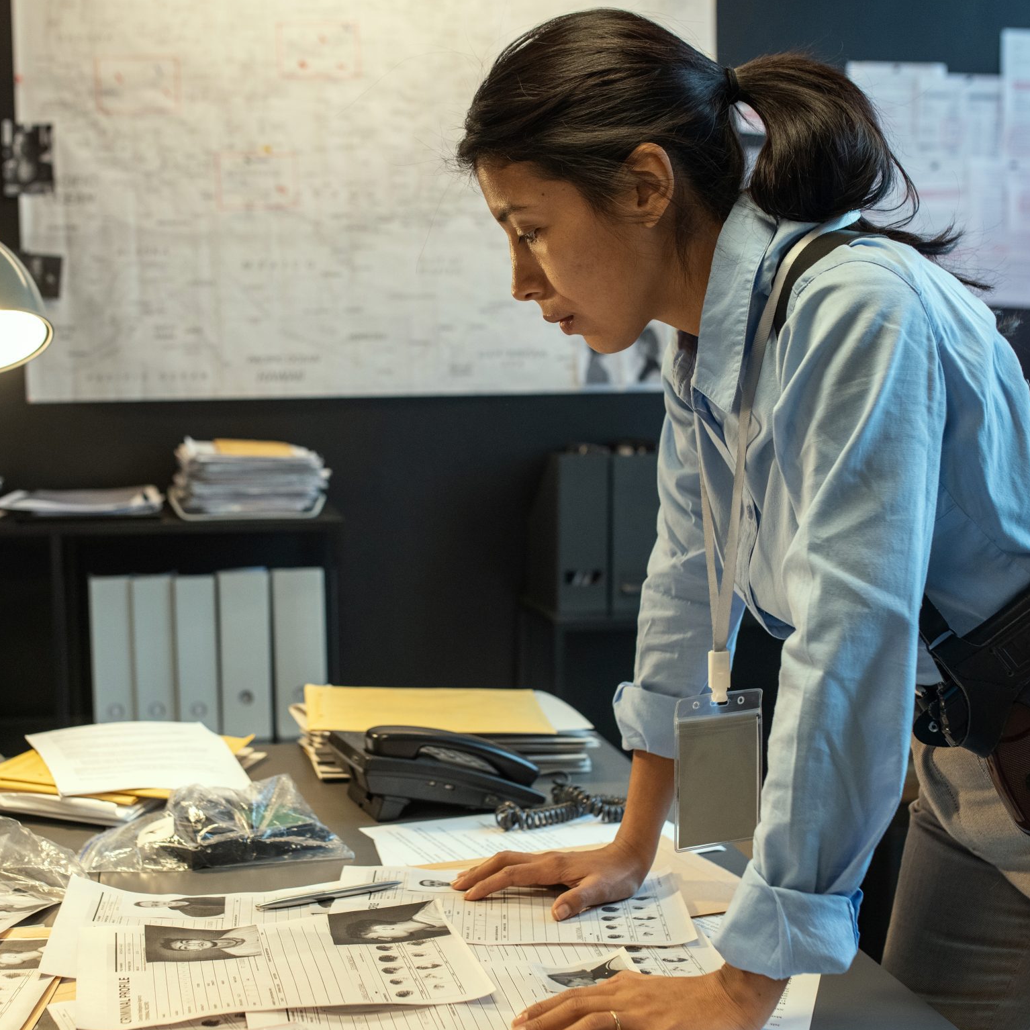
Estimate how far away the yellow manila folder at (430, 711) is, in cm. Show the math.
Edge pixels: (305, 708), (545, 712)
True span across the line of sight ≈ 29.0 cm
Span in the image = √((545 − 305)² + (712 − 708)²) = 240 px
Focal length ≈ 1300 px
Distance = focal length × true span / span in the image = 1300 × 29.0 / 240 = 157.1 cm
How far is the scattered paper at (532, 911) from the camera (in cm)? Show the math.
Edge pixels: (341, 880), (678, 891)
True span across the line of sight ≈ 27.3 cm
Span in the image = √((678 − 341)² + (891 − 880)²) = 337 px
Distance = focal length × true span / span in the image = 1300 × 27.3 / 337 = 105.3 cm
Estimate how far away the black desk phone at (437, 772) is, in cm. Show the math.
Edge pixels: (349, 786), (538, 770)
True span across the line of sight ≈ 19.8 cm
Span in the image = √((538 − 349)² + (786 − 770)²) = 190 px
Distance = focal length × true span / span in the image = 1300 × 19.8 / 190 = 135.5 cm
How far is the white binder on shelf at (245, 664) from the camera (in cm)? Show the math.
Edge pixels: (244, 568), (248, 733)
True span across the line of sight ≈ 37.3 cm
Span in the image = √((248 − 244)² + (733 − 568)²) = 165 px
Distance = focal length × true span / span in the image = 1300 × 37.3 / 165 = 293.9 cm
